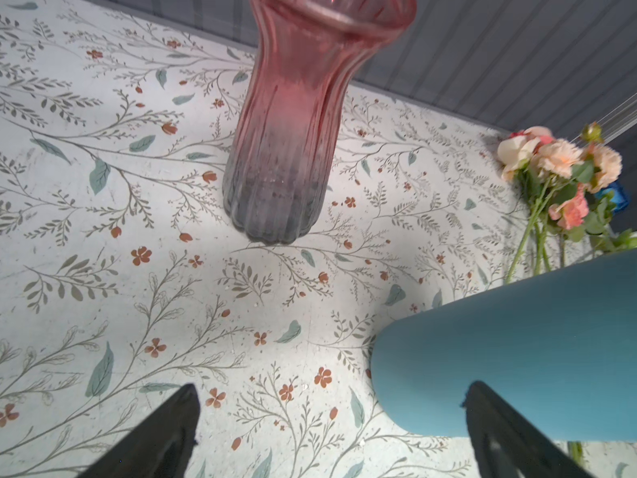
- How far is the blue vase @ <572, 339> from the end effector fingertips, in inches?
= 4.3
